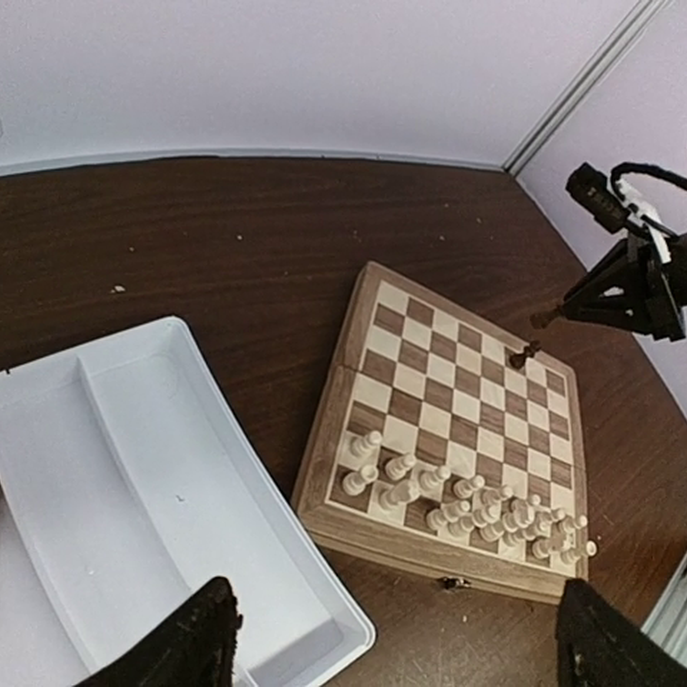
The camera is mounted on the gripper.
(1) How far in front of the tool tip does the square wooden chessboard at [424, 375] sit along the gripper's axis, ignoring sideways offset in m? Answer in JSON.
Solution: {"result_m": 0.334}
(2) how far ahead along the gripper direction is the white tray at [140, 493]
[m] Answer in JSON.
Solution: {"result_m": 0.159}
(3) Test item: indicate whether the white tray at [140, 493] is located left or right of the gripper. Answer in JSON.
Solution: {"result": "left"}
(4) What lateral correction lines the TCP up with the square wooden chessboard at [424, 375] in m? Answer in JSON. Count left as positive.
Solution: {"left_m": -0.024}
